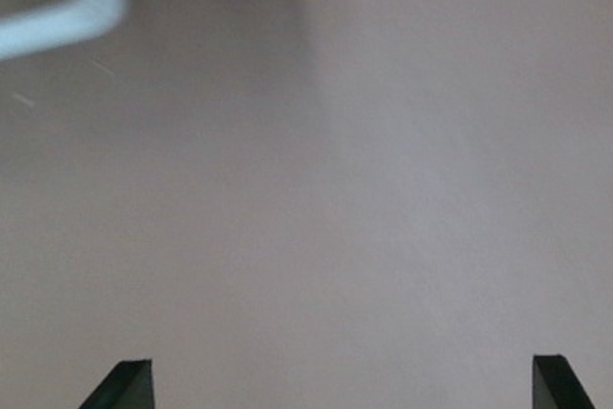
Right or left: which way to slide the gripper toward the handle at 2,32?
left

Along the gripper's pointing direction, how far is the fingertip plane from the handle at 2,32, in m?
0.242

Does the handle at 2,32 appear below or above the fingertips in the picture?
above

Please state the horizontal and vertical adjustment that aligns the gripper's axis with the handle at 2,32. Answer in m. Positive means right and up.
-0.222, 0.095

